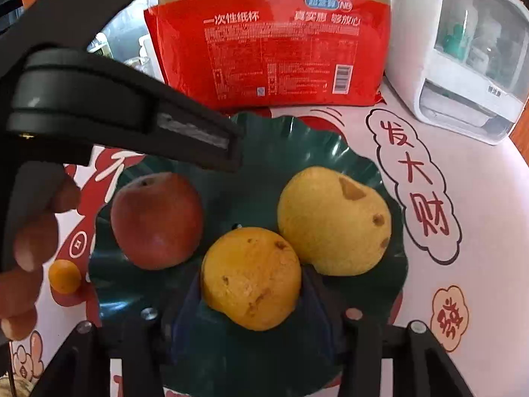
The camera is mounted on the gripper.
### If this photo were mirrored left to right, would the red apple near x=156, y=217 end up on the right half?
Yes

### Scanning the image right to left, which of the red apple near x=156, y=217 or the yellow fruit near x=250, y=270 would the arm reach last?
The red apple

